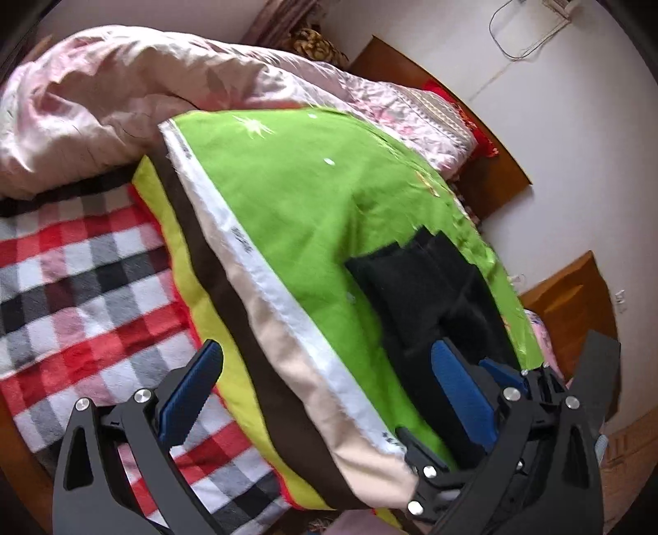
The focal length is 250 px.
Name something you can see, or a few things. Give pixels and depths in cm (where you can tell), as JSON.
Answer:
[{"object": "pants", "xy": [432, 296], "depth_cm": 19.5}, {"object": "pink quilt", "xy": [123, 103]}, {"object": "checked blanket", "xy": [82, 296]}, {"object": "green sheet", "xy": [288, 214], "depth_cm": 20.6}]

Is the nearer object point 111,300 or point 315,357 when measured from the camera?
point 315,357

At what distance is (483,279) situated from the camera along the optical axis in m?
0.243

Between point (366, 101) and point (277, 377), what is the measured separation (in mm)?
1268

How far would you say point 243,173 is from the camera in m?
0.214

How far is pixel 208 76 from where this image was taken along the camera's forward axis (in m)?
0.312

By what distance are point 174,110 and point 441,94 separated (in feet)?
4.800

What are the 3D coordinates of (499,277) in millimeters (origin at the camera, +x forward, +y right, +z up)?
(460, 370, -14)

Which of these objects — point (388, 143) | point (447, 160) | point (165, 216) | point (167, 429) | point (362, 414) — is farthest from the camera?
point (447, 160)

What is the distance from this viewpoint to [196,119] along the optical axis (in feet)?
0.774

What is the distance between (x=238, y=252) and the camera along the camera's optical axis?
18.7cm

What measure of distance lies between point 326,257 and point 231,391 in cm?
15.3

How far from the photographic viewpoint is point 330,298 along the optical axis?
0.184 m

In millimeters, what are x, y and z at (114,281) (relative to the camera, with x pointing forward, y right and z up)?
(221, -253, -12)

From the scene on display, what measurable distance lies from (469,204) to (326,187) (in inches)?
59.44

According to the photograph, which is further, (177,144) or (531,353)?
(531,353)

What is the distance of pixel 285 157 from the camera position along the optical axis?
0.790ft

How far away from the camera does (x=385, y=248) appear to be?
22.7 cm
